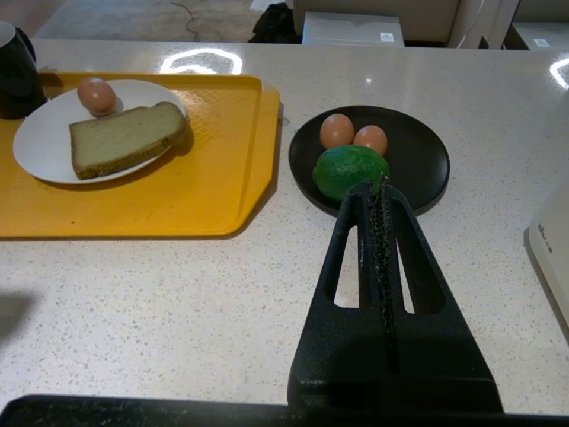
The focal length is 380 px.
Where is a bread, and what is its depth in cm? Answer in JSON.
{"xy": [120, 140], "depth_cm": 46.3}
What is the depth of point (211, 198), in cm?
44.6
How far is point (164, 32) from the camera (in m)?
2.227
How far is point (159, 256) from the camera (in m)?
0.397
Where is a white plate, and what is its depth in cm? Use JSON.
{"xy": [41, 140], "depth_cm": 47.0}
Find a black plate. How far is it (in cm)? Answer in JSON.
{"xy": [418, 159], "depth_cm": 49.3}
